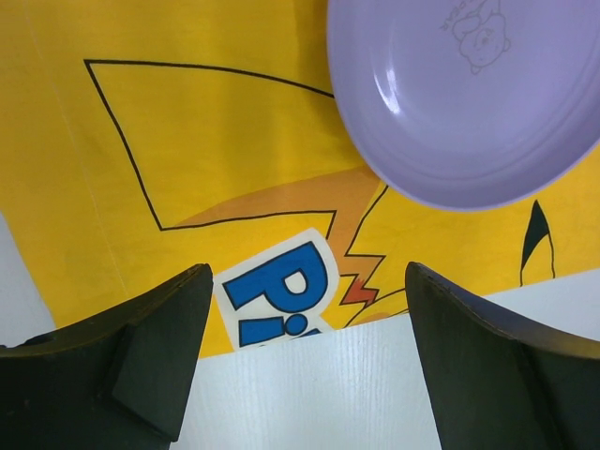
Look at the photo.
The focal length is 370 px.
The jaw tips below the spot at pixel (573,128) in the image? yes
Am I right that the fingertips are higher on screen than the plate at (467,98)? no
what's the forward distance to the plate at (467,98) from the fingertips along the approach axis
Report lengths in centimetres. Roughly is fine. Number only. 12
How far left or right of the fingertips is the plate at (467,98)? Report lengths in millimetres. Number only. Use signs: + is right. 94
